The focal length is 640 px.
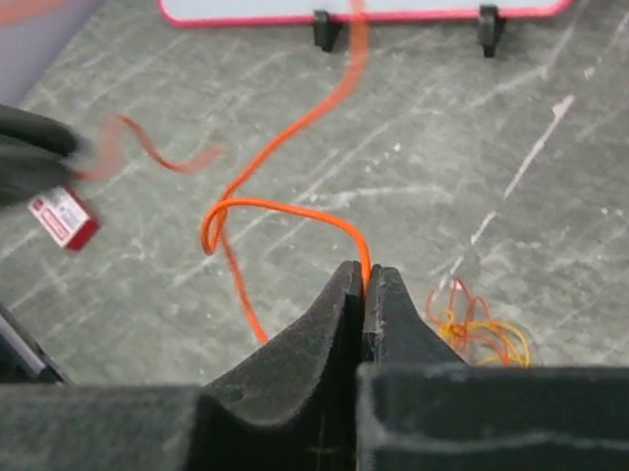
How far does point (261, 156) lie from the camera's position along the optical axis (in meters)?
0.572

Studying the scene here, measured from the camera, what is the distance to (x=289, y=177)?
0.556 m

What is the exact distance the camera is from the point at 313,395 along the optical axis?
0.074 metres

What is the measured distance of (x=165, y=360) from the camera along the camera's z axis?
54.9cm

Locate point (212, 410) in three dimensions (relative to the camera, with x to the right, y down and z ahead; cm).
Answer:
(-0.5, 1.0, 3.6)

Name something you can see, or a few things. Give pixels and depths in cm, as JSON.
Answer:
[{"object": "small red tag", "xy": [62, 218], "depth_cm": 62.0}]

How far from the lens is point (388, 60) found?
0.552m

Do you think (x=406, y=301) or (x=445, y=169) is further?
(x=445, y=169)

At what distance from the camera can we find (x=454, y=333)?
458 millimetres

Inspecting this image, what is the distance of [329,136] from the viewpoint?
553 mm

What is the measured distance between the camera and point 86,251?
617mm

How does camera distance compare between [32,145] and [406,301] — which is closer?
[406,301]

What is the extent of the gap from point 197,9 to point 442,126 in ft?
0.930

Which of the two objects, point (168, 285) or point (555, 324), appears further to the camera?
point (168, 285)

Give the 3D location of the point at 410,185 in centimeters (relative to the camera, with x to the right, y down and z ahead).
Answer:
(7.9, -4.0, 50.8)

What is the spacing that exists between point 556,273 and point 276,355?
1.288 feet

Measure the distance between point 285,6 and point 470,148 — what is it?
0.726 feet

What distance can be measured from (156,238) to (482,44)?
33.1 centimetres
